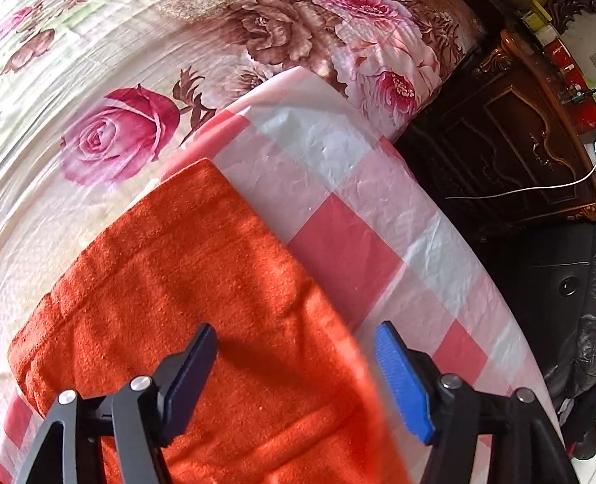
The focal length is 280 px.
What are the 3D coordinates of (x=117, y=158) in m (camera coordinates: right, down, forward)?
(-0.182, -0.088, 0.231)

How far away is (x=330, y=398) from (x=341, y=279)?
0.210 feet

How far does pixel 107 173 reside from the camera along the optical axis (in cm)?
22.6

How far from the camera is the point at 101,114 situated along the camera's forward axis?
0.746 feet

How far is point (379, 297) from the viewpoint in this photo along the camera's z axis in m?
0.14

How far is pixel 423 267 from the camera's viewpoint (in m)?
0.15

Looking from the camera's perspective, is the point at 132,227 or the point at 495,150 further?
the point at 495,150

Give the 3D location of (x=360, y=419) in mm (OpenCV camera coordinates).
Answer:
(36, 100, 131)

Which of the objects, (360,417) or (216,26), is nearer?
(360,417)

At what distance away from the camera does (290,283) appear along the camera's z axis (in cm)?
13.4

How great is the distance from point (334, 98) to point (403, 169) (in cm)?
6.0

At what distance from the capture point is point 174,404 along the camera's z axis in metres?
0.06

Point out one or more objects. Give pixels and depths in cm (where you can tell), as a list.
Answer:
- floral bedspread (73, 74)
- orange pants (209, 312): 12.2 cm
- red-and-white checked sheet (344, 173): 14.8 cm

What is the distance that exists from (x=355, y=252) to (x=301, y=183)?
46mm

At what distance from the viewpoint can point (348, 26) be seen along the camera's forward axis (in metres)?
0.33

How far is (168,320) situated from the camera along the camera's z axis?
11.7 cm

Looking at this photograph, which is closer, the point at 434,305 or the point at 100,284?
the point at 100,284

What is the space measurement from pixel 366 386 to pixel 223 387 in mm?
75
